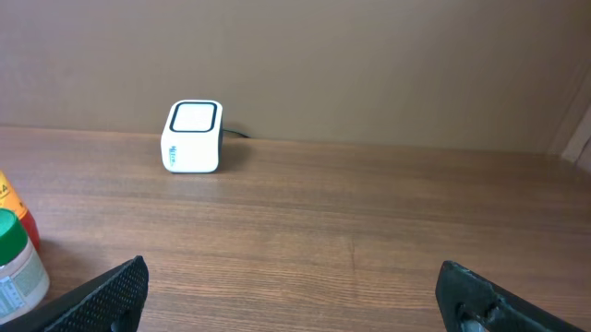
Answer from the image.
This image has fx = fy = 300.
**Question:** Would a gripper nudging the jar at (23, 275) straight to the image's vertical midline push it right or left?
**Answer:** right

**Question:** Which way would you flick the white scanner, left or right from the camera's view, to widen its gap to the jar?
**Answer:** right

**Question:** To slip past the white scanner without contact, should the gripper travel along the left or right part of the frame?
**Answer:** right

